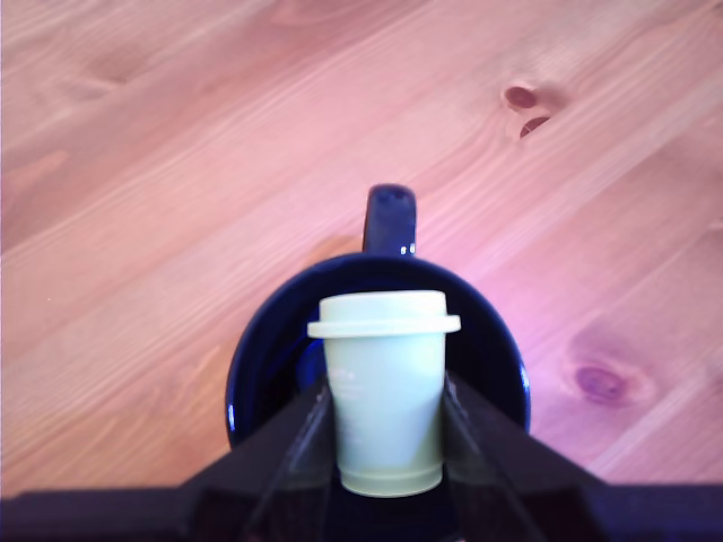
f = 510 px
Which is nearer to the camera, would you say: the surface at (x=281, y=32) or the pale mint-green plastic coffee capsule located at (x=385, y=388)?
Closer: the pale mint-green plastic coffee capsule located at (x=385, y=388)
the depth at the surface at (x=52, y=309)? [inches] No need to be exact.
Close to 9 in.
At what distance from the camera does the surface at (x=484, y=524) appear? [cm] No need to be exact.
It's roughly 9 cm from the lens.
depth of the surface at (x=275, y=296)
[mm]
Estimated at 142 mm.
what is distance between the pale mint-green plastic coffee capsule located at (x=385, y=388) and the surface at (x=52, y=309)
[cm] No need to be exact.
Roughly 19 cm.
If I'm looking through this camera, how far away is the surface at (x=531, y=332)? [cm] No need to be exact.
Depth: 24 cm.
